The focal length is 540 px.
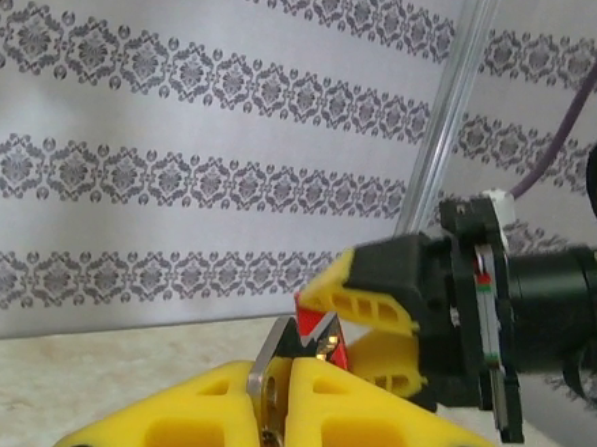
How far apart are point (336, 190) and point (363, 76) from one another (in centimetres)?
17.7

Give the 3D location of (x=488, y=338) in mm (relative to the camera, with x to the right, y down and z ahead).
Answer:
(81, 49, 235)

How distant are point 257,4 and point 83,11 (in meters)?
0.213

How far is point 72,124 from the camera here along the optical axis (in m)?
0.566

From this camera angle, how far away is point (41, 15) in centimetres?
50.9

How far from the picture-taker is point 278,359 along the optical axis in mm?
88

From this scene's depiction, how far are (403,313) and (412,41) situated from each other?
2.195ft

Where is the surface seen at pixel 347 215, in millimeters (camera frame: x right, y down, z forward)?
(78, -14, 871)

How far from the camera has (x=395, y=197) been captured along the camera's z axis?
0.921 m

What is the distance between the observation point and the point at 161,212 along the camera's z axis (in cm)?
67.1

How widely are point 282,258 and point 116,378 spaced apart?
1.035 feet

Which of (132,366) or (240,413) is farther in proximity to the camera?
(132,366)

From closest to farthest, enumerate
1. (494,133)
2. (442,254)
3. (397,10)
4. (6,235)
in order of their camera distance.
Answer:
1. (442,254)
2. (6,235)
3. (397,10)
4. (494,133)

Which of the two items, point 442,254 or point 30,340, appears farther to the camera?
point 30,340

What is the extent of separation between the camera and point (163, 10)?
58.0 cm

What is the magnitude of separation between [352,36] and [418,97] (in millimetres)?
178

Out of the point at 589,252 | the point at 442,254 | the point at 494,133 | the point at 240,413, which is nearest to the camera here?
the point at 240,413

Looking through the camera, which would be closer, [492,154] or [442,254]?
[442,254]

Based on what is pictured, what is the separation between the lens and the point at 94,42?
0.549 metres

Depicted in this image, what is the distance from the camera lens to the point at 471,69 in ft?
2.843

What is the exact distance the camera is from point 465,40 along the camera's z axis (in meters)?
0.858

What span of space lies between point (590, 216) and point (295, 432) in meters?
0.776

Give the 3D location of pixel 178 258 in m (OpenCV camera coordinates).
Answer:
(-0.160, 0.047, 0.711)
